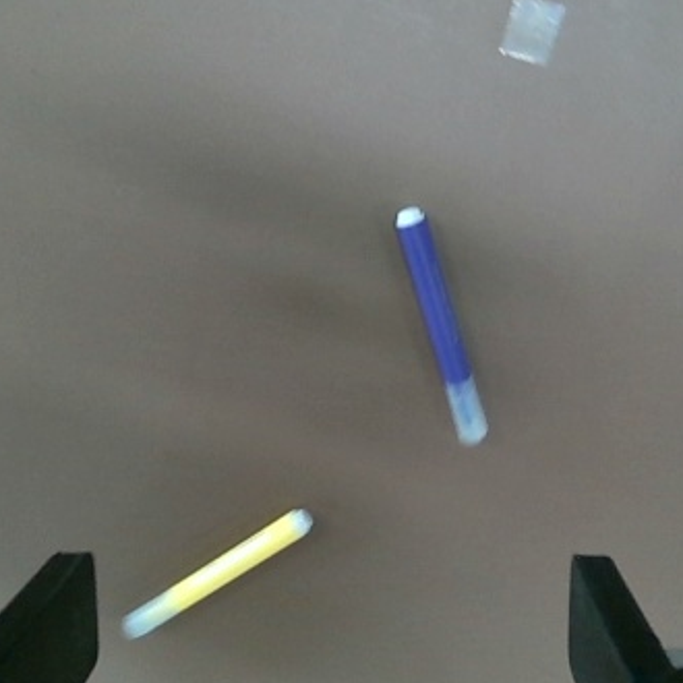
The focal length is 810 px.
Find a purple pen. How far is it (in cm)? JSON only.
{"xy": [412, 228], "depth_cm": 41.2}
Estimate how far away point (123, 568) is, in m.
0.479
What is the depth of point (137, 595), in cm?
48.3
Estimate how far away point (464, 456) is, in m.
0.451
